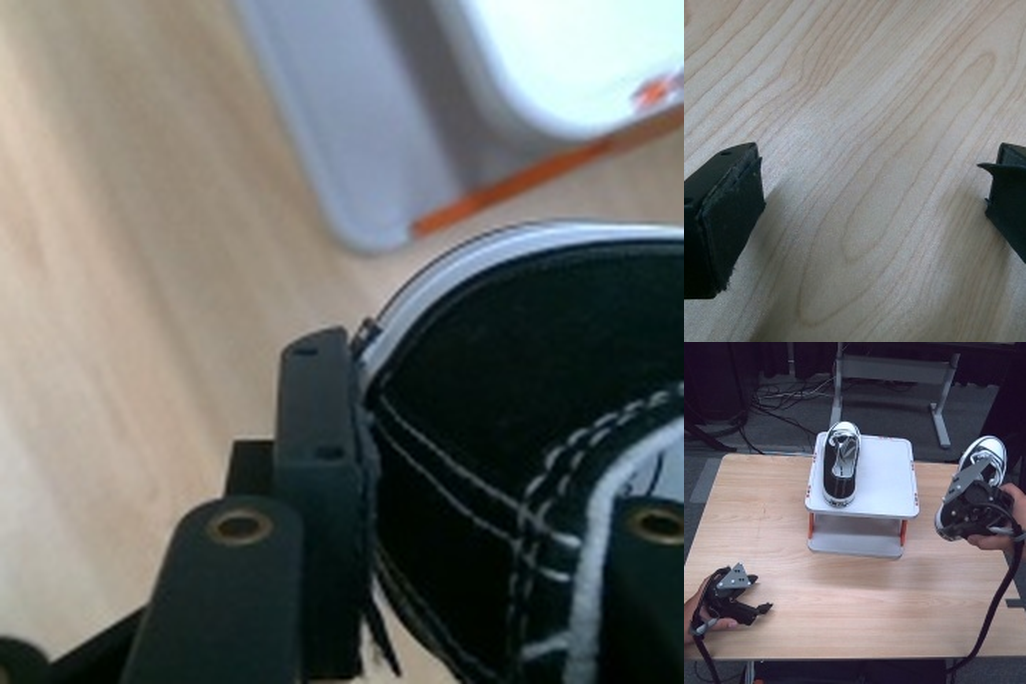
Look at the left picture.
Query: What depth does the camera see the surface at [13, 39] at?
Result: I'd estimate 32 centimetres.
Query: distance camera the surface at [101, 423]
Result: 32 centimetres, roughly.
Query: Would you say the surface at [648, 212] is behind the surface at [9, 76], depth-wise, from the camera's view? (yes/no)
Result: yes
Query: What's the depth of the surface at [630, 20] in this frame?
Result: 19 centimetres, roughly.
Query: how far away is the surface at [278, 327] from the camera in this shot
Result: Estimated at 34 centimetres.
